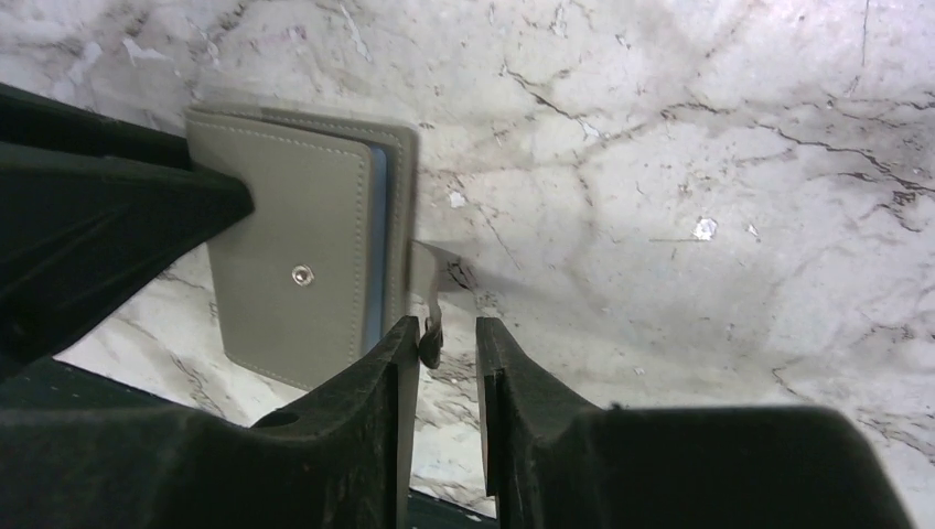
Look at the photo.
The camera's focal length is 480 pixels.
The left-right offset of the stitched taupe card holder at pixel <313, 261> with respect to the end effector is 5.3 centimeters to the left.
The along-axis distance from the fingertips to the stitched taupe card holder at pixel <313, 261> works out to 3.7 centimeters.
